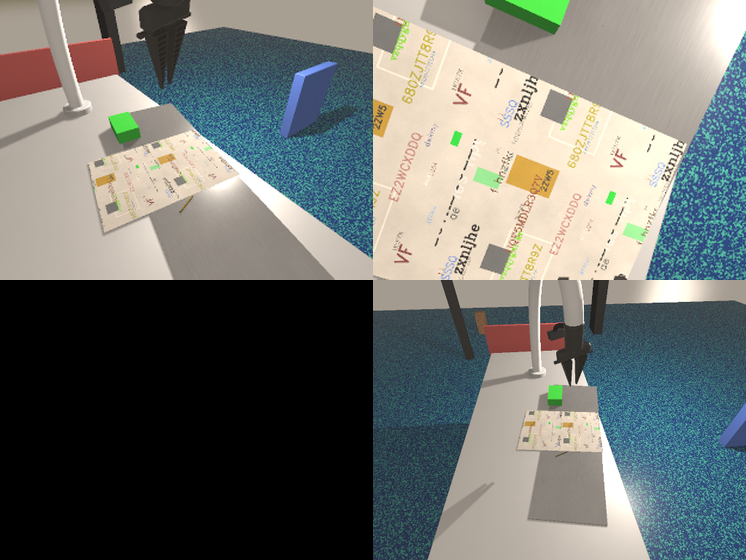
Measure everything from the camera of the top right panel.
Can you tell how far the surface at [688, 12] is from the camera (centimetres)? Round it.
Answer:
The camera is 33 centimetres from the surface at [688, 12].
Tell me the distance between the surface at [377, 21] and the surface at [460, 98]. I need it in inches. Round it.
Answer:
It comes to 3 inches.
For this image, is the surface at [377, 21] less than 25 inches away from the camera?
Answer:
Yes.
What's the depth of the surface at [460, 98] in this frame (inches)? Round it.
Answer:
Roughly 12 inches.
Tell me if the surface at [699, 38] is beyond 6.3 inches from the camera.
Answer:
Yes.
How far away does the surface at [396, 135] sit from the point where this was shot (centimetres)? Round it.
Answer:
I'd estimate 30 centimetres.
